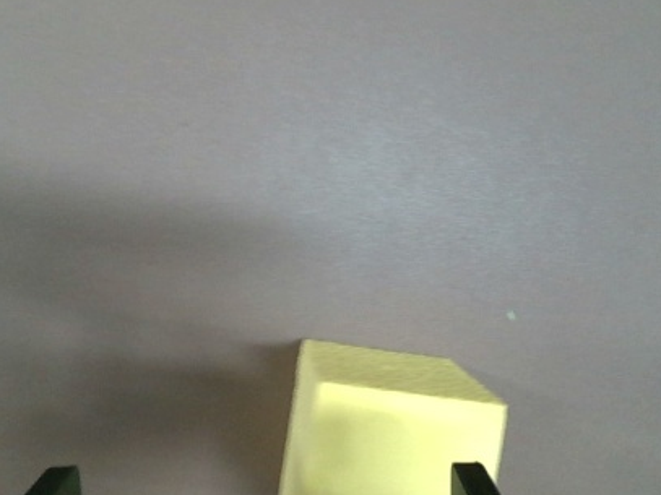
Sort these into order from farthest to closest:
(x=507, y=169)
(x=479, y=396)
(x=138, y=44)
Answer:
(x=507, y=169) → (x=138, y=44) → (x=479, y=396)

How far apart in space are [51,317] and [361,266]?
11.8 cm

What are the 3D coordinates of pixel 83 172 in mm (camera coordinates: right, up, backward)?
(-91, 28, -228)

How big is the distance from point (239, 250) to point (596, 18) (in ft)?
0.546

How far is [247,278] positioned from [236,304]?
1.1 cm

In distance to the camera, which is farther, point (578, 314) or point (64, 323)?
point (578, 314)

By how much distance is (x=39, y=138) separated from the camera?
225 mm

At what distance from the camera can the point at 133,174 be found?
0.230 m

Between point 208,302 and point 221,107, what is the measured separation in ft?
0.240

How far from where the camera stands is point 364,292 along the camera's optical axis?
0.800ft

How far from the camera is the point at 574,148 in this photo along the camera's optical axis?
25.1 centimetres

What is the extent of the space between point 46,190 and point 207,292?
0.070 metres

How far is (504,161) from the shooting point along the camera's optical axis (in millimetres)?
247

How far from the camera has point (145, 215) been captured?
0.232 meters

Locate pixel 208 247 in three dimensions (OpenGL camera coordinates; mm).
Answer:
(-46, 0, -235)

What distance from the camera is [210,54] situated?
9.09 inches

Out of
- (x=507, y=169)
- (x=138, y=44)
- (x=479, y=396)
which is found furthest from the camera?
(x=507, y=169)

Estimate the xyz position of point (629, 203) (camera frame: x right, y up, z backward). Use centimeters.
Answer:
(12.0, 1.8, -25.5)

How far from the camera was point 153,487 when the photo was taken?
0.239 meters

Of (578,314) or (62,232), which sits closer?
(62,232)

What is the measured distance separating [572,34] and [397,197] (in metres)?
0.094

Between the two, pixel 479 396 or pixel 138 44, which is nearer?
pixel 479 396

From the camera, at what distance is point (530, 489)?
25.8 cm
